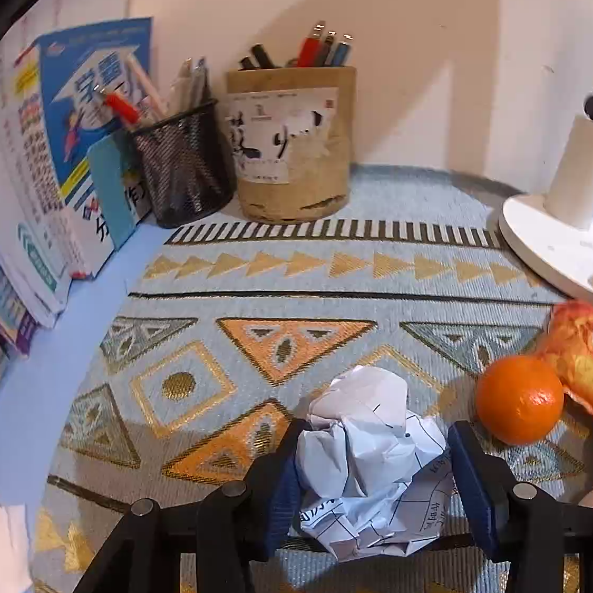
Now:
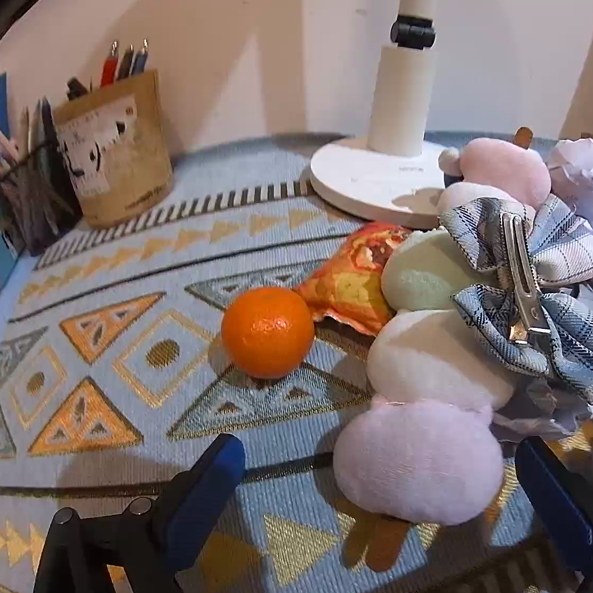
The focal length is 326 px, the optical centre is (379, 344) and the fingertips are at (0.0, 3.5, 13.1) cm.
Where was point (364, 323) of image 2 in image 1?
out of view
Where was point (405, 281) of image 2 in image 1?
out of view
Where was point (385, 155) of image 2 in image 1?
[564, 224]
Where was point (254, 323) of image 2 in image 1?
[529, 395]
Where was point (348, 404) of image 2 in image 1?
[570, 474]
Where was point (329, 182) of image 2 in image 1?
[531, 245]
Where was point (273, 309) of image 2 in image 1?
[543, 384]
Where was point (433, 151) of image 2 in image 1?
out of view
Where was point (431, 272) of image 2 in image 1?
out of view
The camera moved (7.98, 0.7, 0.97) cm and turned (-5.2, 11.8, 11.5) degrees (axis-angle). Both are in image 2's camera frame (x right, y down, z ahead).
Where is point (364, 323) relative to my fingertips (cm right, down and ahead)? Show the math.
Same point in image 1: out of view, so can't triangulate
Depth by eye ≈ 13.4 cm
Right of the camera = (x − centre x) × depth / focal length = (364 − 379) × 13.4 / 326 = -0.6 cm
Down from the camera = (y − centre y) × depth / focal length = (323 − 344) × 13.4 / 326 = -0.9 cm
Offset = (right, down, depth) − fingertips = (-0.6, -0.9, 13.4) − (0.0, 3.5, 13.1) = (-0.6, -4.4, 0.3) cm
Between the fingers? no
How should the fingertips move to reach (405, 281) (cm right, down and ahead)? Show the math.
Same point in image 1: out of view, so can't triangulate
Depth by eye ≈ 11.9 cm
Right of the camera = (x − centre x) × depth / focal length = (405 − 379) × 11.9 / 326 = 0.9 cm
Down from the camera = (y − centre y) × depth / focal length = (281 − 344) × 11.9 / 326 = -2.3 cm
Offset = (right, down, depth) − fingertips = (0.9, -2.3, 11.9) − (0.0, 3.5, 13.1) = (0.9, -5.8, -1.2) cm
Between the fingers? no
